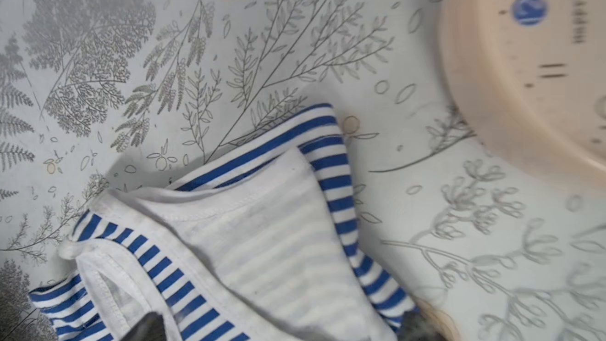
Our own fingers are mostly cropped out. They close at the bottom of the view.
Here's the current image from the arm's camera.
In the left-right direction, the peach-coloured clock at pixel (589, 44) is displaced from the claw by 10.0 centimeters right.
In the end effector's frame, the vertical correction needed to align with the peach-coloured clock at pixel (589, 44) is 7.3 centimeters up.
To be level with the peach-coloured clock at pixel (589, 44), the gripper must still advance 4.3 centimeters.
